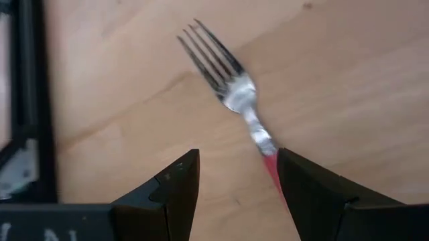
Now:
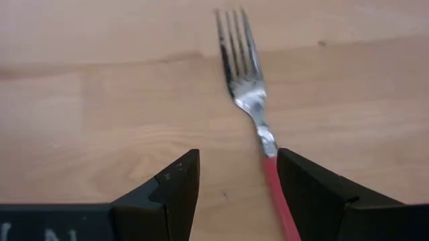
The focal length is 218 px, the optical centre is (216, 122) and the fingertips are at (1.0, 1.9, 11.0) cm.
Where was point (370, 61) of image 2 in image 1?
out of view
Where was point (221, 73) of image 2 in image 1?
[207, 84]
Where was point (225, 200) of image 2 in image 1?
[238, 207]
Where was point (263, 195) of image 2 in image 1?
[274, 198]
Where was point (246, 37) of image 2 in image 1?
[213, 42]
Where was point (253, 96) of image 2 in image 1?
[241, 95]
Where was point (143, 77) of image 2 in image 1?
[153, 109]
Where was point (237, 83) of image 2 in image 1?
[223, 87]
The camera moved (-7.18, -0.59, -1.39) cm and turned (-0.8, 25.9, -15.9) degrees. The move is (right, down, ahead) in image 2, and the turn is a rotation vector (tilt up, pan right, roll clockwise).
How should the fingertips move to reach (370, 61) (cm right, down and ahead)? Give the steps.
Match in image 1: out of view, so can't triangulate
Depth by eye ≈ 16.7 cm
Right of the camera ≈ 12.0 cm
Down from the camera ≈ -4.8 cm
From the fingertips = (right, down, depth) − fingertips = (12.0, -4.8, 16.7) − (1.0, 1.9, 11.0) = (11.0, -6.7, 5.7) cm
Between the fingers? no
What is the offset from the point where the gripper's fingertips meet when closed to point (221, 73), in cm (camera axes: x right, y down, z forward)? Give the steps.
Match in image 1: (207, 84)
Lens distortion: small
Corrected for the turn = (207, 84) rotated by (0.8, -25.9, 15.9) degrees = (114, 60)
Disparity in x = 114 − 221 = -107 px
Pixels from centre = 114 − 216 = -102 px
Depth = (focal length × move right − pixels from centre × move ahead) ÷ disparity = (218 × (-7.18) − (-102) × (-1.39)) ÷ (-107) = (-1565.24 − 141.78) ÷ (-107) = -1707.02 ÷ (-107) = 16.0 cm
Right of the camera = (x − centre x) × depth ÷ focal length = (221 − 216) × 16.0 ÷ 218 = 0.4 cm
Down from the camera = (y − centre y) × depth ÷ focal length = (73 − 122) × 16.0 ÷ 218 = -3.6 cm
From the fingertips = (right, down, depth) − fingertips = (0.4, -3.6, 16.0) − (1.0, 1.9, 11.0) = (-0.6, -5.5, 5.0) cm
Between the fingers? no
